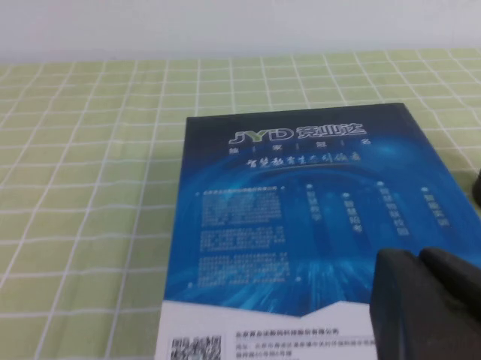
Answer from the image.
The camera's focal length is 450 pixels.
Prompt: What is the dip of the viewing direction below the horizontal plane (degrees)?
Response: 37°

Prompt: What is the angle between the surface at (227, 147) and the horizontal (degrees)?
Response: 2°

